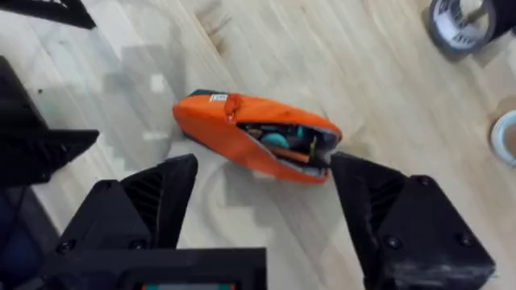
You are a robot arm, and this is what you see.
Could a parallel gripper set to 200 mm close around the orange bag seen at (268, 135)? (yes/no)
yes
